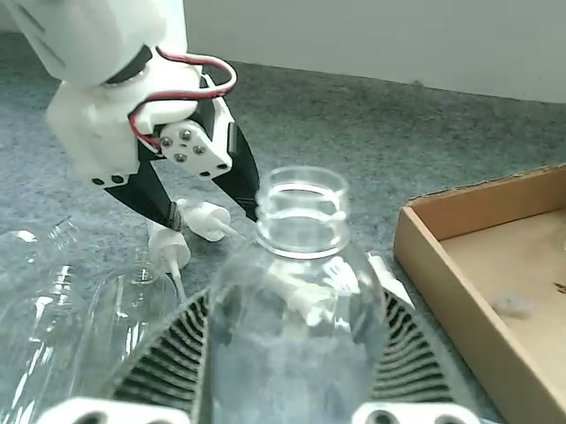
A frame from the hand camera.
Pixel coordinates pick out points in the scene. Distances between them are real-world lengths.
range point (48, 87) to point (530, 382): 47.7 centimetres
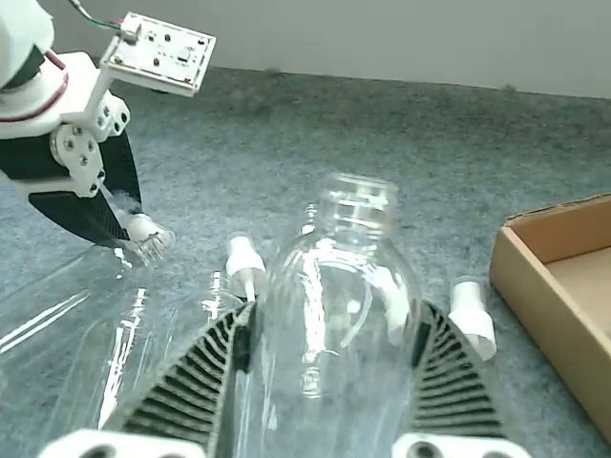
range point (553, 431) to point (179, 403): 16.9 centimetres
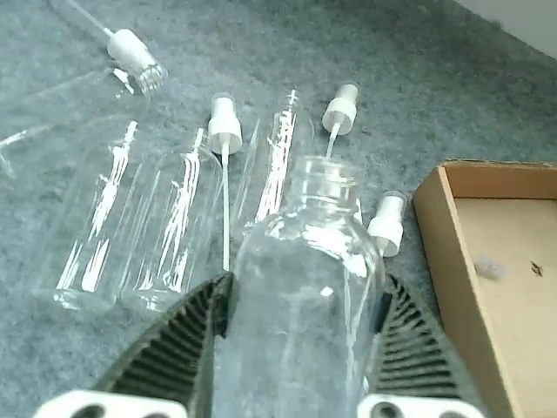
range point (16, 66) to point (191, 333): 27.7 centimetres
